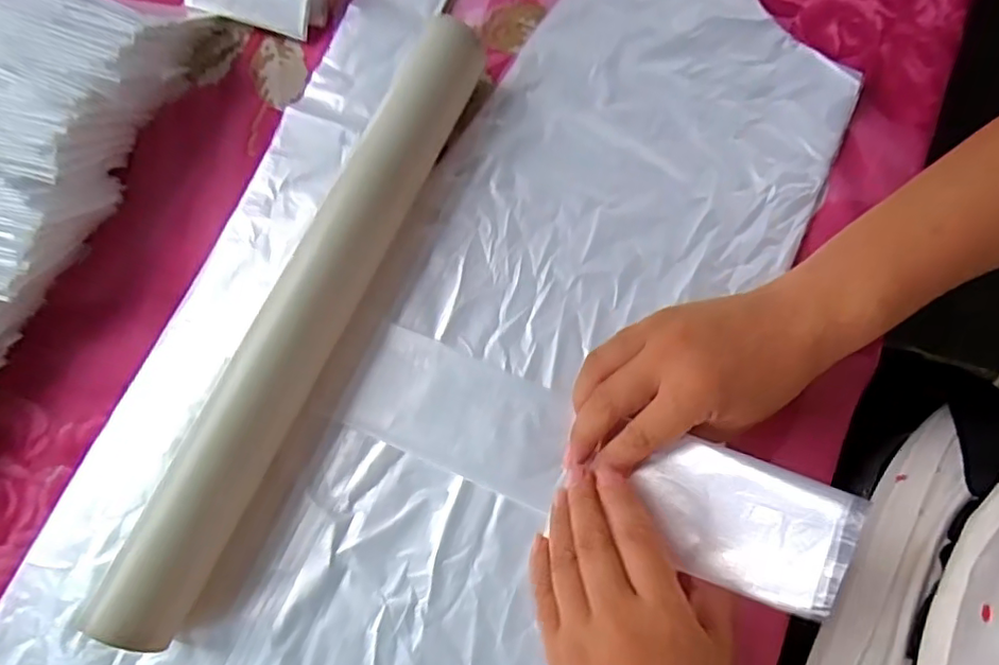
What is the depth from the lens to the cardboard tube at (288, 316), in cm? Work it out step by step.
Edge pixels: (475, 32), (117, 647)
Physical size across the line of sight ≈ 37.1 cm
Apparent size = √((475 − 117)² + (647 − 32)²) = 712 px
Focal length ≈ 600 px
Depth = focal length × physical size ÷ apparent size = 600 × 37.1 ÷ 712 = 31.3 cm
